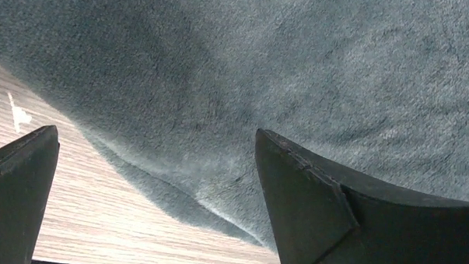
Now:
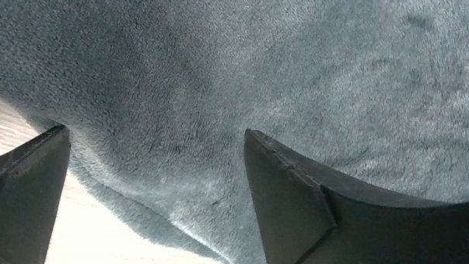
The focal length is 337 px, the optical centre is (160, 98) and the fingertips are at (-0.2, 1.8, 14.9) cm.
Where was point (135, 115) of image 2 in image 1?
[155, 94]
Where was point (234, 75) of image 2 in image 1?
[247, 54]
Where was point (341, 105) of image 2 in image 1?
[356, 77]
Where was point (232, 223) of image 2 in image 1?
[256, 199]
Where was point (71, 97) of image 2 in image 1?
[87, 76]
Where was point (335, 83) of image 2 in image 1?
[348, 56]
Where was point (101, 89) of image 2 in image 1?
[113, 70]
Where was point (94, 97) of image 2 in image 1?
[106, 77]
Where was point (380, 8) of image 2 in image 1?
out of view
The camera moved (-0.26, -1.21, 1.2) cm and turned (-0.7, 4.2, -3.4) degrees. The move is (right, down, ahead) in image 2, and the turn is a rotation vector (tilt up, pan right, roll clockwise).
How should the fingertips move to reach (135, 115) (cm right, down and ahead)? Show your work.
Match in image 1: (155, 94)
Lens distortion: small
Corrected for the turn = (155, 94) rotated by (0.7, -4.2, 3.4) degrees = (131, 89)
Parallax in y = 89 − 115 = -26 px
Pixels from centre = 89 − 98 = -9 px
Depth = (focal length × move down − pixels from centre × move ahead) / parallax = (337 × (-1.21) − (-9) × 1.2) / (-26) = (-407.77 − (-10.8)) / (-26) = -396.97 / (-26) = 15.3 cm
Right of the camera = (x − centre x) × depth / focal length = (135 − 160) × 15.3 / 337 = -1.1 cm
Down from the camera = (y − centre y) × depth / focal length = (115 − 98) × 15.3 / 337 = 0.8 cm
From the fingertips = (right, down, depth) − fingertips = (-1.1, 0.8, 15.3) − (-0.2, 1.8, 14.9) = (-0.9, -1.0, 0.4) cm
Between the fingers? maybe
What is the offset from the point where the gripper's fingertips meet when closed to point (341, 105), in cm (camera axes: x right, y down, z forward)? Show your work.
Match in image 1: (356, 77)
Lens distortion: small
Corrected for the turn = (356, 77) rotated by (0.7, -4.2, 3.4) degrees = (325, 84)
Parallax in y = 84 − 105 = -21 px
Pixels from centre = 84 − 98 = -14 px
Depth = (focal length × move down − pixels from centre × move ahead) / parallax = (337 × (-1.21) − (-14) × 1.2) / (-21) = (-407.77 − (-16.8)) / (-21) = -390.97 / (-21) = 18.6 cm
Right of the camera = (x − centre x) × depth / focal length = (341 − 160) × 18.6 / 337 = 10.0 cm
Down from the camera = (y − centre y) × depth / focal length = (105 − 98) × 18.6 / 337 = 0.4 cm
From the fingertips = (right, down, depth) − fingertips = (10.0, 0.4, 18.6) − (-0.2, 1.8, 14.9) = (10.2, -1.4, 3.7) cm
Between the fingers? no
